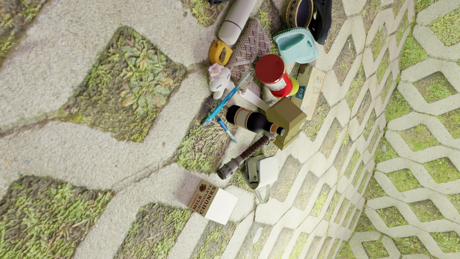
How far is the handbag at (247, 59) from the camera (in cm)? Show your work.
Edges: (262, 26), (232, 81)
Actual size across the line of sight ≈ 17.9 cm
Apparent size = sqrt((262 - 232)^2 + (81 - 26)^2) = 63 px
Focal length ≈ 330 px
Distance from the camera = focal length * actual size / apparent size = 330 * 17.9 / 63 = 93.8 cm
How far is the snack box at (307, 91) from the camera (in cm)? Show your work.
Edges: (321, 70), (306, 120)
Actual size across the line of sight ≈ 20.7 cm
Apparent size = sqrt((321 - 306)^2 + (120 - 70)^2) = 52 px
Distance from the camera = focal length * actual size / apparent size = 330 * 20.7 / 52 = 131.4 cm
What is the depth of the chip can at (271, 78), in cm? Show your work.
Edges: (264, 55), (281, 97)
Actual size across the line of sight ≈ 14.2 cm
Apparent size = sqrt((281 - 264)^2 + (97 - 55)^2) = 45 px
Distance from the camera = focal length * actual size / apparent size = 330 * 14.2 / 45 = 104.1 cm
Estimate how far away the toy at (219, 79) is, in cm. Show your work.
Edges: (213, 63), (222, 95)
Actual size across the line of sight ≈ 8.9 cm
Apparent size = sqrt((222 - 213)^2 + (95 - 63)^2) = 33 px
Distance from the camera = focal length * actual size / apparent size = 330 * 8.9 / 33 = 89.0 cm
